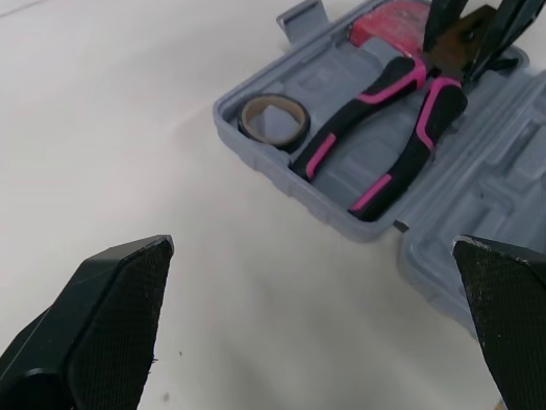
When you look at this picture and think about how far things are from the camera, which would you say is nearer, the spot at pixel (137, 270) or the tape roll near (251, 130)?
Answer:
the spot at pixel (137, 270)
When you look at this picture and think about how far things are from the camera, which would you say is nearer, the spot at pixel (312, 16) or the spot at pixel (437, 248)?
Answer:
the spot at pixel (437, 248)
When you look at this picture and think about how far things are from the camera, which would you say is nearer, the spot at pixel (528, 142) or the spot at pixel (507, 400)?
Answer:
the spot at pixel (507, 400)
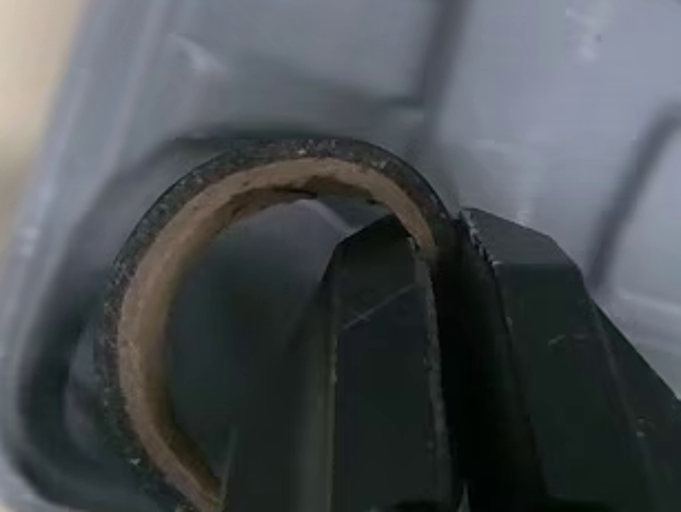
When you look at this picture and think about how far things are from the camera, which would you say is nearer, the spot at pixel (504, 333) or the spot at pixel (546, 211)?
Answer:
the spot at pixel (504, 333)
When you look at this picture and think about how far things are from the camera, which would you say is nearer, the tape roll near (143, 311) or the spot at pixel (318, 41)?
Answer:
the tape roll near (143, 311)
When you look at this picture and think about how far things are from the camera, which would you say is nearer, the spot at pixel (322, 91) or the spot at pixel (231, 475)?
Answer:
the spot at pixel (231, 475)
